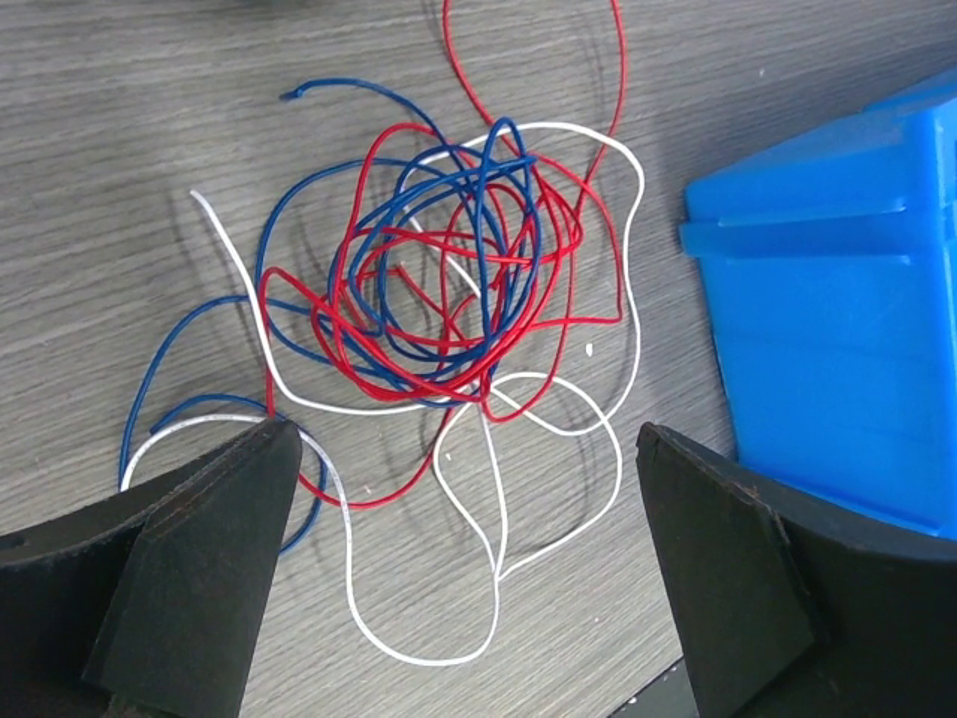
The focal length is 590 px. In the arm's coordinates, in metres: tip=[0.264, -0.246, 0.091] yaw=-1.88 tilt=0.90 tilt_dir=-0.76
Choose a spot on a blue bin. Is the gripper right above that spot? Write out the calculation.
Blue bin: at (823, 238)
Going straight down, the gripper lands at: (396, 406)
Offset right in the image ≈ 0.150 m
Offset up in the image ≈ 0.059 m
Image right, in the arm's axes = (cos(yaw), sin(yaw)) = (cos(-1.88), sin(-1.88)) = (-0.304, -0.953)
Image up, in the arm's axes = (-sin(yaw), cos(yaw)) = (0.953, -0.304)
Move = offset right × image right + offset up × image up = 0.150 × (-0.304, -0.953) + 0.059 × (0.953, -0.304) = (0.011, -0.161) m
Target = tip + move = (0.264, -0.246) + (0.011, -0.161) = (0.275, -0.407) m
Distance to move = √(0.011² + (-0.161)²) = 0.161 m
Lined up (within 0.02 m)? 0.161 ≥ 0.02, so no
